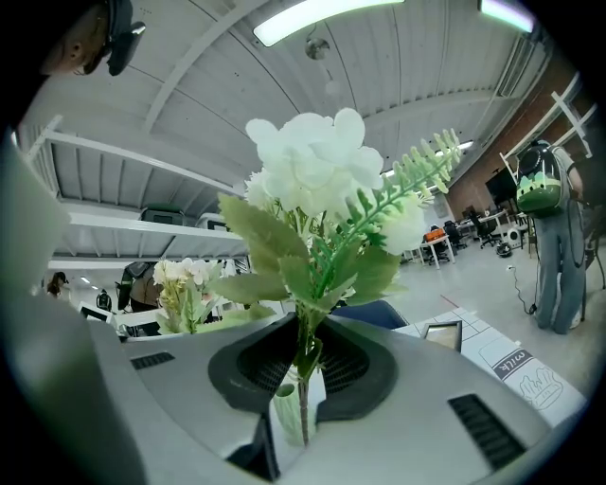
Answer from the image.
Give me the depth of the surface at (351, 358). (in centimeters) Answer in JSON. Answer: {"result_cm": 6.2}
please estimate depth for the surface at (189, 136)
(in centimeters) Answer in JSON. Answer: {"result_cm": 123.8}
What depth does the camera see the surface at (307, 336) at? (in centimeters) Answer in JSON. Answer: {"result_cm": 9.5}
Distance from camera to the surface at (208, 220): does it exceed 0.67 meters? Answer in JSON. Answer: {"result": true}
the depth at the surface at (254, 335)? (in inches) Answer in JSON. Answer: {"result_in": 2.6}
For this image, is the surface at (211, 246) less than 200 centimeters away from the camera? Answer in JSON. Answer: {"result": true}
